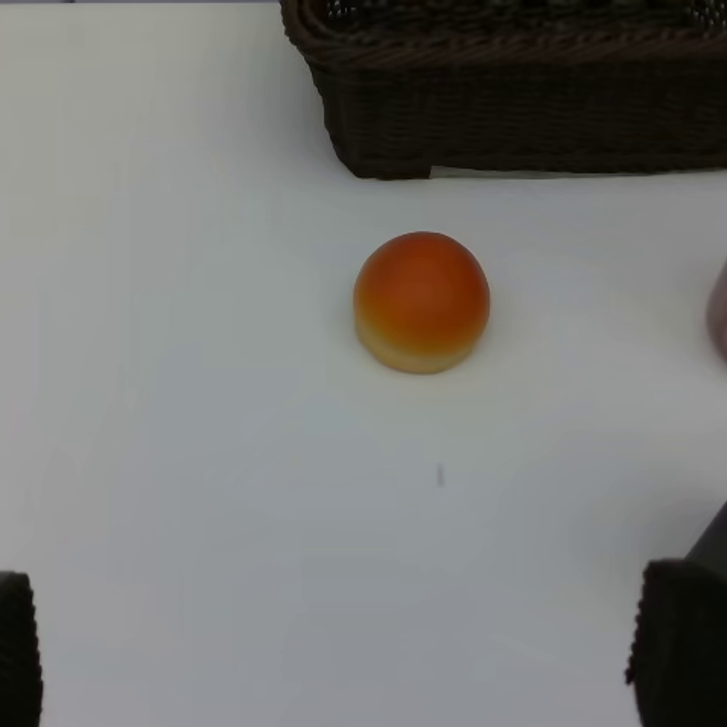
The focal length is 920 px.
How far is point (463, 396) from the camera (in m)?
0.446
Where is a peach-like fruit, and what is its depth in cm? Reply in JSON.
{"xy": [422, 298], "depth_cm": 42.3}
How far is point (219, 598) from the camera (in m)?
0.386
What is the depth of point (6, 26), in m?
0.604
